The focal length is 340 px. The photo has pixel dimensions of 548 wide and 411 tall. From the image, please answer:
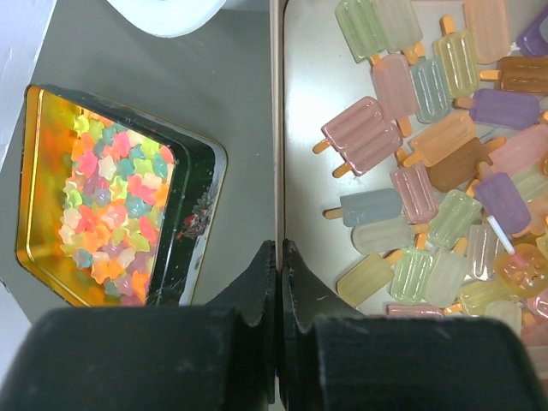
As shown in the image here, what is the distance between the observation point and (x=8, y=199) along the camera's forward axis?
408 millimetres

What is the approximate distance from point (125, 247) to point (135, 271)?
23 millimetres

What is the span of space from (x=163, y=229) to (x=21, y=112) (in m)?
0.28

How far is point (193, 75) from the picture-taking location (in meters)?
0.26

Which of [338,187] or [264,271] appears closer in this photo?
[264,271]

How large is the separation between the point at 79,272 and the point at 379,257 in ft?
0.99

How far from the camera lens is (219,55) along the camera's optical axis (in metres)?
0.24

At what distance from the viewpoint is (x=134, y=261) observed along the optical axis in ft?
0.97

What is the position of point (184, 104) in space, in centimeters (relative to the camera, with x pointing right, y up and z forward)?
(-7.5, 8.1, 26.6)

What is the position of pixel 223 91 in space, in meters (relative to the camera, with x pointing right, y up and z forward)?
(-0.041, 0.085, 0.248)

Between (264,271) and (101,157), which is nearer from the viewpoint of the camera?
(264,271)

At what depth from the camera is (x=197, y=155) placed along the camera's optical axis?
22.5cm

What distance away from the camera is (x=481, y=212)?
0.489ft

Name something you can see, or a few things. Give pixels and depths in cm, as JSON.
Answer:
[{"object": "tin", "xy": [188, 218], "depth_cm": 24.0}, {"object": "candies", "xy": [411, 171], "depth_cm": 15.0}]

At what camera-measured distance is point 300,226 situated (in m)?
0.16

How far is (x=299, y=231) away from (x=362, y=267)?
35 mm

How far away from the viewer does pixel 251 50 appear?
233 mm

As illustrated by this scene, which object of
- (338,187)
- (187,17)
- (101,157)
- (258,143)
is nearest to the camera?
(187,17)
